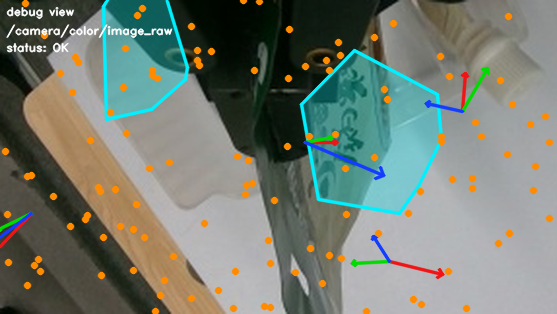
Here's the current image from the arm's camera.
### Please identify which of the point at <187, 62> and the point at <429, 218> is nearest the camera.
point at <187, 62>

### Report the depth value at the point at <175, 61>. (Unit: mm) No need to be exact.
74

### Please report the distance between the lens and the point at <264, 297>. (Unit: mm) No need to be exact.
418

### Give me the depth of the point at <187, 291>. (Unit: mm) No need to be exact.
479

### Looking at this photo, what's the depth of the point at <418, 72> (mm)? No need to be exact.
291

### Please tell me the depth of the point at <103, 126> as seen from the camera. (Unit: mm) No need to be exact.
407

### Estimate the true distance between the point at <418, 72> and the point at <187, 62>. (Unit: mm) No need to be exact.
249

